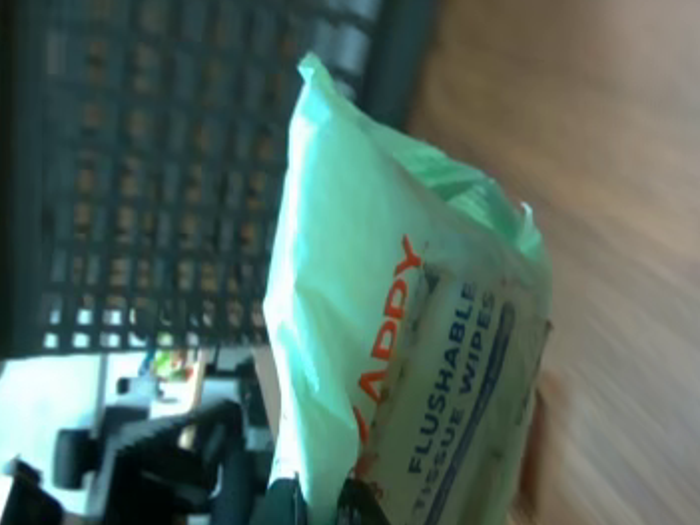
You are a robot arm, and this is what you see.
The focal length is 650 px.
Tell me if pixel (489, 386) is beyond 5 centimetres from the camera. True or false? True
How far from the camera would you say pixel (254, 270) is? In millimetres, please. 502 millimetres
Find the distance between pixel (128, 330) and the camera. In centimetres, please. 49.5 centimetres
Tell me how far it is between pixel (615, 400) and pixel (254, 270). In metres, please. 0.310 metres
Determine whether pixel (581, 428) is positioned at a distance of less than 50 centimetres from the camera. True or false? True
